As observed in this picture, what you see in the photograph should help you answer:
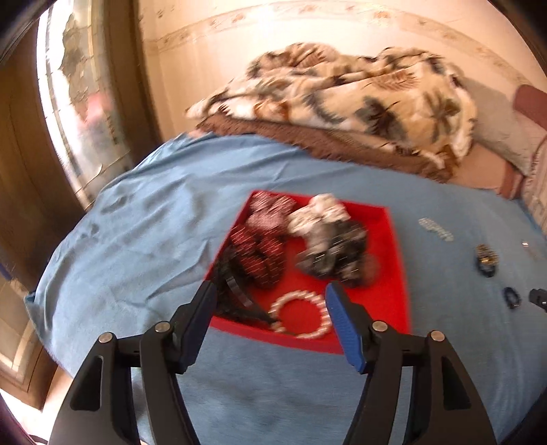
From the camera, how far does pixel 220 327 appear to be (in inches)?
8.08

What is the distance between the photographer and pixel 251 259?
0.842 feet

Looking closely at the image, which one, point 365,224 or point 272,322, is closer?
point 272,322

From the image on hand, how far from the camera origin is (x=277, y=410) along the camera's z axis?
144 millimetres

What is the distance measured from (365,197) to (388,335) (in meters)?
0.378

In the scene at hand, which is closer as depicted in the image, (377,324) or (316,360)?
(377,324)

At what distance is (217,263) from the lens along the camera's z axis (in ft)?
0.786

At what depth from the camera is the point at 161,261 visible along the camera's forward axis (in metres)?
0.290

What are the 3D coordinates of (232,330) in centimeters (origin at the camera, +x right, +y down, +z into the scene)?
(-4.2, 10.6, 20.1)

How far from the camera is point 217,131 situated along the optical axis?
659mm

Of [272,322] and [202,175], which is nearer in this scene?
[272,322]

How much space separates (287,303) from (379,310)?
0.116 metres

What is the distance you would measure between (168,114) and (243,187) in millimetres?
953

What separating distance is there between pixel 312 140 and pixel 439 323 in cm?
51.6

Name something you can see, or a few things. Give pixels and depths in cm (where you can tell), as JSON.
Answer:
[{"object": "cream wall", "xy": [239, 51], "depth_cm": 66.6}, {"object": "blue sheet", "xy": [143, 240], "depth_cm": 32.7}, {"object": "sunlit leaded-glass window", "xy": [75, 113]}, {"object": "leaf-print blanket", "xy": [341, 92], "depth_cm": 44.8}]

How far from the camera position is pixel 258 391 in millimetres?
160

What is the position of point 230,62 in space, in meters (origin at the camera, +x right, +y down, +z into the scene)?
(-0.186, -0.748, 0.712)

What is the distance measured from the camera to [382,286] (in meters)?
0.246
